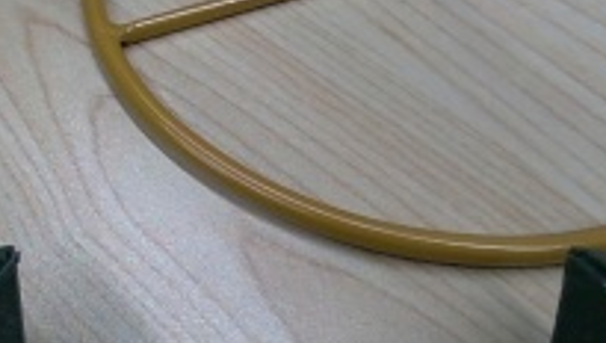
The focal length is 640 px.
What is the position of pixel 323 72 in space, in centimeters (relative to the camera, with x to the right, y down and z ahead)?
(0.5, -2.5, 17.1)

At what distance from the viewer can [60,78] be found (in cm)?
16.4

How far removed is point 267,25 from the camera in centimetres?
17.9

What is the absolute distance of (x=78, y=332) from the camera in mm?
127

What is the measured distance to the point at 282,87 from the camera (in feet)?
0.55

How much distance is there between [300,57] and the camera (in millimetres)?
174

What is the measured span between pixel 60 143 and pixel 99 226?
0.03 m

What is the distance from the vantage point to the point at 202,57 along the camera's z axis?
17.1cm

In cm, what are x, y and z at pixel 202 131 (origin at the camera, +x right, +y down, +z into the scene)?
(-2.5, -1.0, 15.8)

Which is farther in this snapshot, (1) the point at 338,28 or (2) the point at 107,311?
(1) the point at 338,28

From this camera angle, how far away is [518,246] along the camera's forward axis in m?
0.14

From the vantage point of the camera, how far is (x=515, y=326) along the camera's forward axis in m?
0.14

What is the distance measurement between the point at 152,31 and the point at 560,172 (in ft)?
0.35

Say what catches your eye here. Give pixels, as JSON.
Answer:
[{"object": "ring", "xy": [436, 240]}]

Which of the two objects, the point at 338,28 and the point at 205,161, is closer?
the point at 205,161

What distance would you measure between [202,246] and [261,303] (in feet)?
0.06

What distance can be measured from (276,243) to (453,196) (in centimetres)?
4.3

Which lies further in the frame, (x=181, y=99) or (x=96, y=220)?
(x=181, y=99)
